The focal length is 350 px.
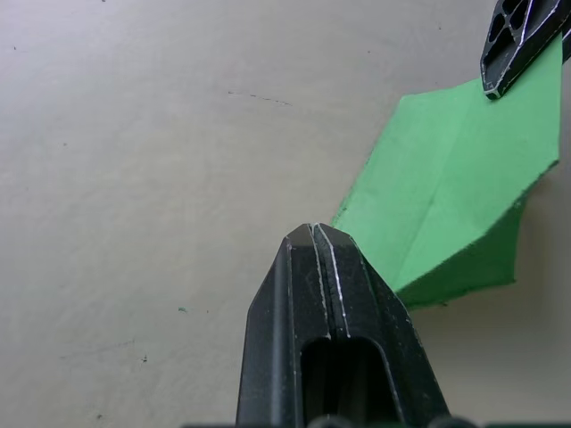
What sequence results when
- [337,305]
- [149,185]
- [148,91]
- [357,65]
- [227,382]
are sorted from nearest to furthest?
[337,305], [227,382], [149,185], [148,91], [357,65]

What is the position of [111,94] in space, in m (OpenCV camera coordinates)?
(-0.076, -0.052, 0.152)

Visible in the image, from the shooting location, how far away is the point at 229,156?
0.471 feet

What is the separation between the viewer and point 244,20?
199 millimetres

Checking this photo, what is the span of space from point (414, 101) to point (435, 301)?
10.4 cm

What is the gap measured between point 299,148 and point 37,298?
10.8 centimetres

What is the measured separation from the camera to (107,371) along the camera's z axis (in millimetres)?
93

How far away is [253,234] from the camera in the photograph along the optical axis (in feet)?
0.405

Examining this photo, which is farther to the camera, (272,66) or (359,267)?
(272,66)

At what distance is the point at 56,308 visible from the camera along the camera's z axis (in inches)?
3.92

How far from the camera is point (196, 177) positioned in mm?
134

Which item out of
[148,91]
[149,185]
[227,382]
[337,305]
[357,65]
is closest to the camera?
[337,305]

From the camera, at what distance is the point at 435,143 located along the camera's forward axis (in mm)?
145

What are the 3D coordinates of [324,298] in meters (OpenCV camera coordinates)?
(0.007, 0.016, 0.064)

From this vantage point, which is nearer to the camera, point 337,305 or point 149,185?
point 337,305

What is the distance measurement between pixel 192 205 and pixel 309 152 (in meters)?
0.056

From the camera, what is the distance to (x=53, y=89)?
0.146 meters

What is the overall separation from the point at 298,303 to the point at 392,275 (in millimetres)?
55

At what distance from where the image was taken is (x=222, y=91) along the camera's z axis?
16.6cm

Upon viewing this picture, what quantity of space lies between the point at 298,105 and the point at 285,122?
1.5cm

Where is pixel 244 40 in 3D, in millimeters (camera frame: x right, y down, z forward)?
(-22, -94, 190)

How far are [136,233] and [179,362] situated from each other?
0.045m

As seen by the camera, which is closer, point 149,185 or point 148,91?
point 149,185
